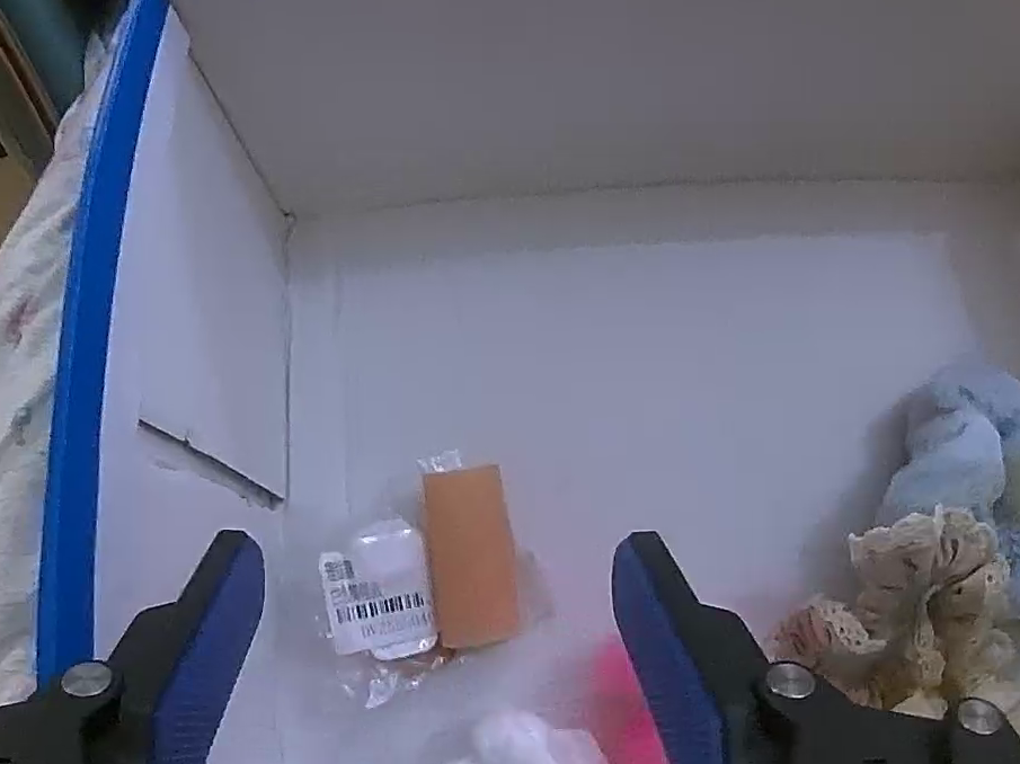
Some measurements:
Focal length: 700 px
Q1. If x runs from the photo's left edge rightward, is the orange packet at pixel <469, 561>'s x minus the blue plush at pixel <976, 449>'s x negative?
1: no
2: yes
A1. 2: yes

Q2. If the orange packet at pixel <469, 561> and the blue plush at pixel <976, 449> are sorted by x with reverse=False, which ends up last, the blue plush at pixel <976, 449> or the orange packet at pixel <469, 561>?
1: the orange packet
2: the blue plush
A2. 2: the blue plush

